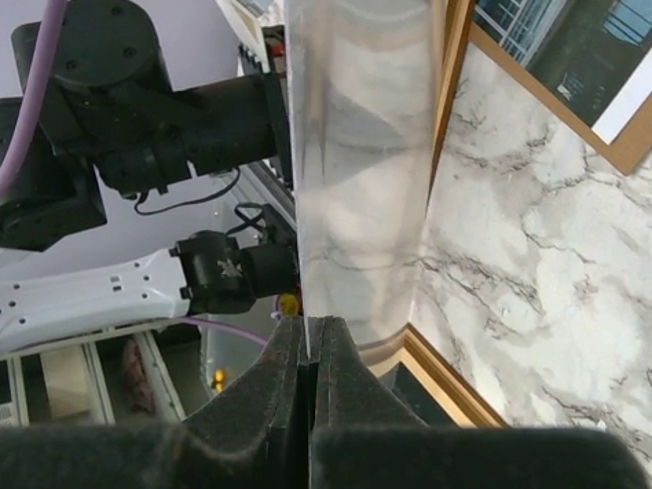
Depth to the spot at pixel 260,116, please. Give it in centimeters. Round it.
It's 35 cm away.
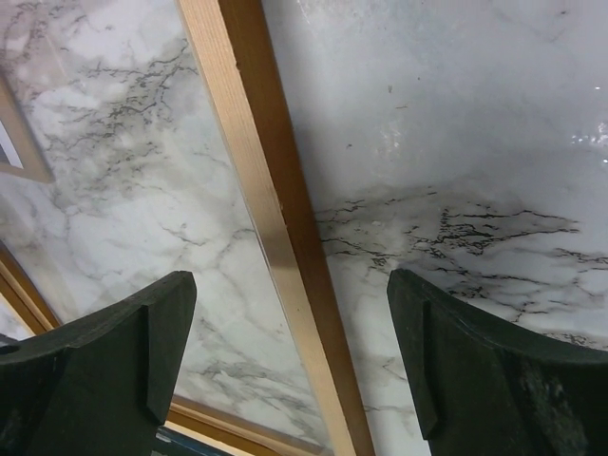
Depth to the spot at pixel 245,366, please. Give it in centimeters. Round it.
It's 25 cm away.
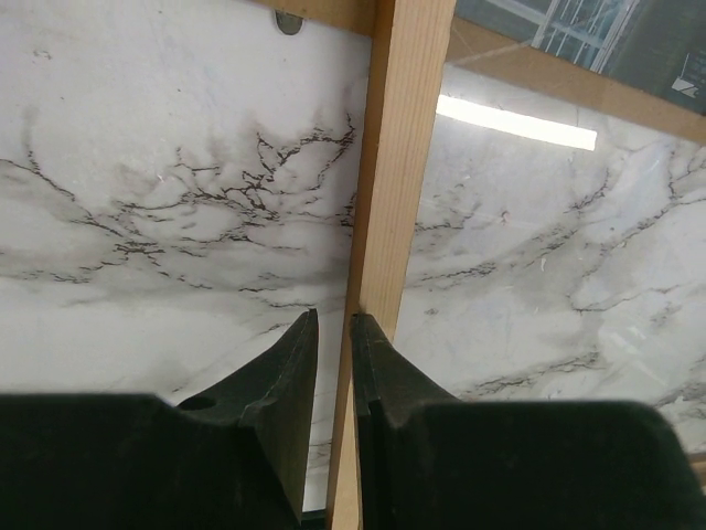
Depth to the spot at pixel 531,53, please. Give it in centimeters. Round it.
It's 13 cm away.
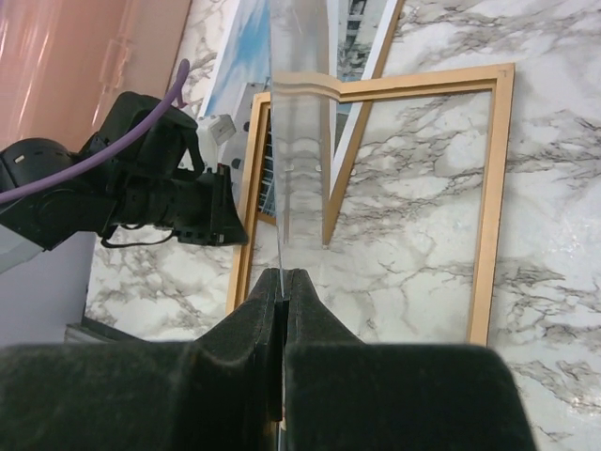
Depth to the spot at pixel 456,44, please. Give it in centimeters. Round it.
It's 42 cm away.
